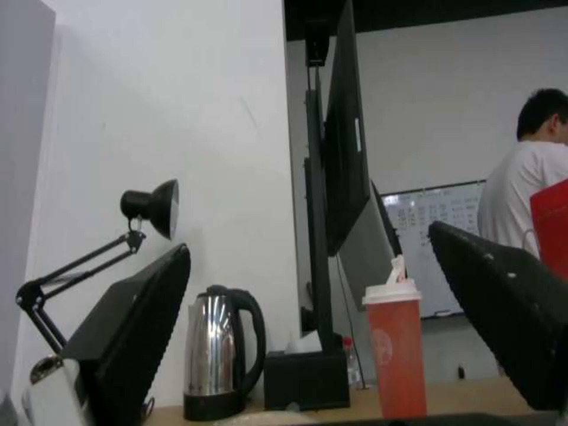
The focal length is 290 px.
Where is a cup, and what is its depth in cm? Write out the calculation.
Location: (391, 303)
Opposite edges: (373, 354), (421, 346)
Size in the image = √((421 − 373)² + (354 − 346)²) = 49 px
True size ≈ 7.0 cm
Depth = focal length × true size ÷ size in the image = 290 × 7.0 ÷ 49 = 41.4 cm
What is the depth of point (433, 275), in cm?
249.7
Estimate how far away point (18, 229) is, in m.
0.864
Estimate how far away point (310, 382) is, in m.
0.690
